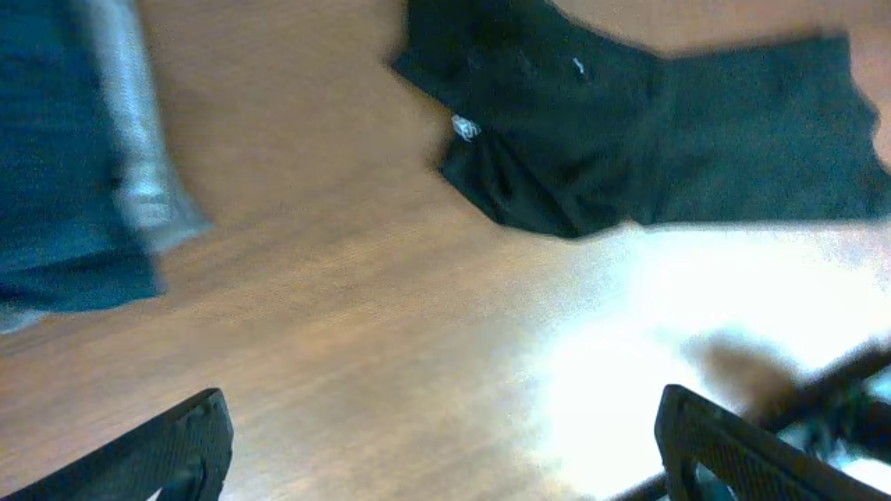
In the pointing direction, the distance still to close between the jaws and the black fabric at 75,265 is 0.154 m.
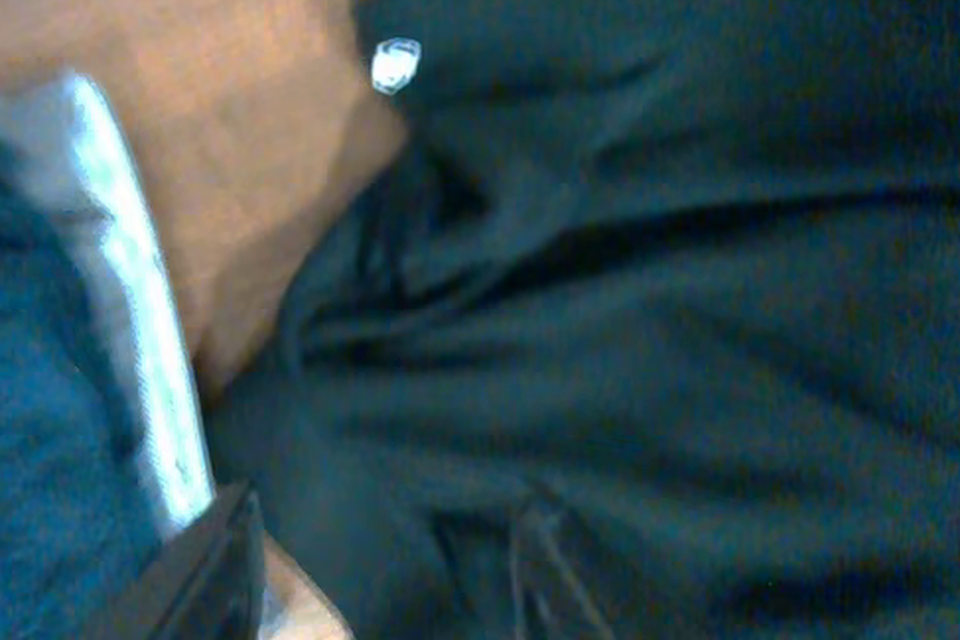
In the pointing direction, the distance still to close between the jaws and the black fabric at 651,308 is 0.186 m.
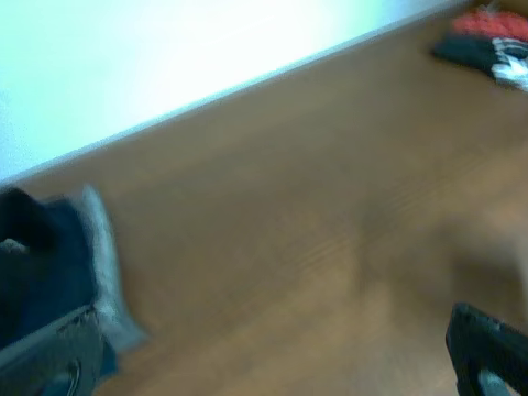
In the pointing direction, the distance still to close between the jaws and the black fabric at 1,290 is 0.204 m.
